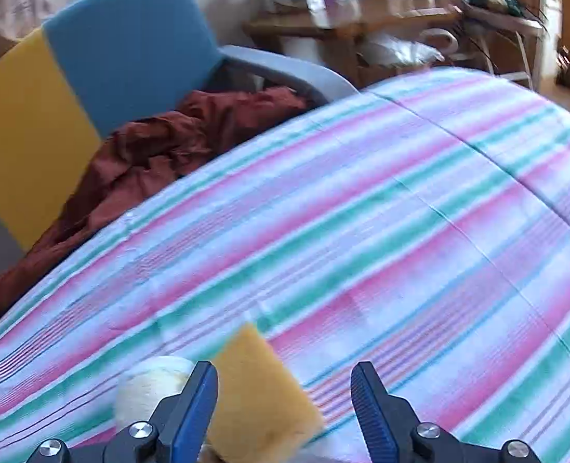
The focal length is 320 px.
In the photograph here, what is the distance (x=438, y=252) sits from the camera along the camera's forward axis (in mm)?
210

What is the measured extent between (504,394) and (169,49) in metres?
0.895

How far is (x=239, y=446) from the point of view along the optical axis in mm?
130

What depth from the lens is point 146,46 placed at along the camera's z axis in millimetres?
659

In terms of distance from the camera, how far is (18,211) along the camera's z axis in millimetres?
661

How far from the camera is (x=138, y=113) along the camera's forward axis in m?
0.725

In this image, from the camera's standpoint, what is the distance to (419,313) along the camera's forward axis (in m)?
0.185

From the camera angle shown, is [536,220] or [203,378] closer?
[203,378]

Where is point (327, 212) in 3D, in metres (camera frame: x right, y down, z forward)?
(0.035, -0.016, 0.262)

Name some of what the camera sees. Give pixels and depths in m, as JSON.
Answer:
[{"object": "white roll", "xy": [150, 386], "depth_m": 0.153}, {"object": "yellow sponge", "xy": [262, 409], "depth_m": 0.136}, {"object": "cluttered desk", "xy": [374, 20], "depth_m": 0.641}]

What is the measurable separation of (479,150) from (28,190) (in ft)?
3.152

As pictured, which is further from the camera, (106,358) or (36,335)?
(36,335)

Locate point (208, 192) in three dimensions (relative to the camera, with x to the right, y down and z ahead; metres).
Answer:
(-0.078, -0.042, 0.322)

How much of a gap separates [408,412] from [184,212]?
28.0 cm

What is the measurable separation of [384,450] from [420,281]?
0.148 meters

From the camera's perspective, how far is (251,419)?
134 millimetres

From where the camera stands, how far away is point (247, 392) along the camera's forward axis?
0.469 feet

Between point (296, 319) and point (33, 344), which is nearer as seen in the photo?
point (296, 319)
